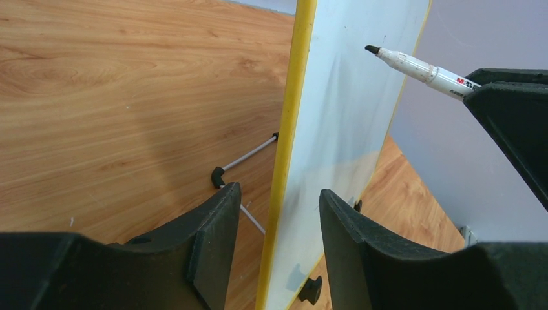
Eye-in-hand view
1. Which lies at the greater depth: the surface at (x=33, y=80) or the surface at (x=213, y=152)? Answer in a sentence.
The surface at (x=213, y=152) is farther.
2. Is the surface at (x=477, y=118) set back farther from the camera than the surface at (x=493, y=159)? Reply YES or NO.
NO.
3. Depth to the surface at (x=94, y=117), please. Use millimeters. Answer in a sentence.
Its depth is about 254 millimeters.
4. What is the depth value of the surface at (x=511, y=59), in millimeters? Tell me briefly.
Approximately 595 millimeters.
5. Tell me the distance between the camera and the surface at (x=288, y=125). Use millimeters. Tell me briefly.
Maybe 122 millimeters.
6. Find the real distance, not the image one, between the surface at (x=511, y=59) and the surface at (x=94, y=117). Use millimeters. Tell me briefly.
About 773 millimeters apart.
